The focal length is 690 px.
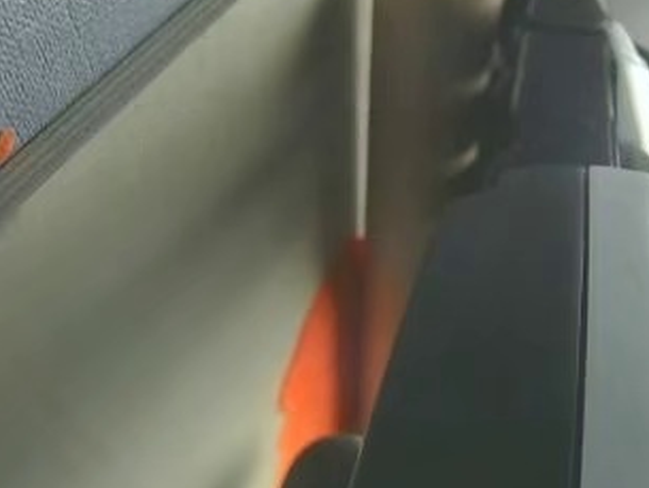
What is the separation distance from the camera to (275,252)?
0.154m

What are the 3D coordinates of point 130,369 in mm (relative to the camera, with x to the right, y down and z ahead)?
(-31, 20, 119)

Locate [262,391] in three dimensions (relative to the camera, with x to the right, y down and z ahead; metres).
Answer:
(-0.014, 0.036, 0.175)

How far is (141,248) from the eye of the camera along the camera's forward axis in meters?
0.111

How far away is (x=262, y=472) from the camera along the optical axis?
19.2 cm

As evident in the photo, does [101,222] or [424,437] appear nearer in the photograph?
[424,437]

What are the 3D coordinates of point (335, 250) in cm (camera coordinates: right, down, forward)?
(0.3, 0.2, 18.8)

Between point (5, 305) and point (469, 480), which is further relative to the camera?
point (5, 305)

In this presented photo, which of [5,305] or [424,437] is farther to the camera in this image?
[5,305]

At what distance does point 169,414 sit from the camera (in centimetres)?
13.6

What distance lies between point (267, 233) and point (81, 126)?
0.057 m

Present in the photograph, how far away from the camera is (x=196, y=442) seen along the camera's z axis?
0.492 ft

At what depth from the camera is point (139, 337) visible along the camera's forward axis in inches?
4.67

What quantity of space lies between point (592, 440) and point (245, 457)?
135mm

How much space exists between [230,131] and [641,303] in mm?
80

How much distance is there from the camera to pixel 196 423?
147mm

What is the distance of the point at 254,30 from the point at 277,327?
7.5cm

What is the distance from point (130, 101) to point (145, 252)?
2.5cm

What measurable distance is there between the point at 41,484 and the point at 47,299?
0.030 metres

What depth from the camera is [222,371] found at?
0.494 feet

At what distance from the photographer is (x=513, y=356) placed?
6.1 centimetres
